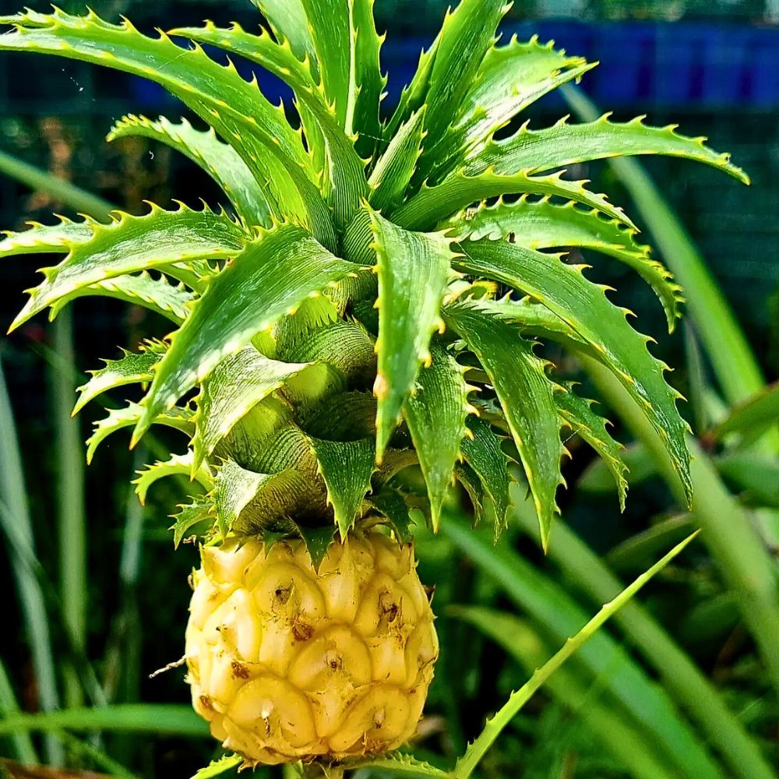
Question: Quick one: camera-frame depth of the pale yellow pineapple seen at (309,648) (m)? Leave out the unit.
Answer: 0.361

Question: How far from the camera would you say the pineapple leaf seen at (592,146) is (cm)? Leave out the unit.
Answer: 35.6

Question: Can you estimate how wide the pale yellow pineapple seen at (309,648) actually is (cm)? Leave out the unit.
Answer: 7.1

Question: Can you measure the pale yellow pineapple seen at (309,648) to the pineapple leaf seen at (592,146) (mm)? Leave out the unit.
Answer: 160

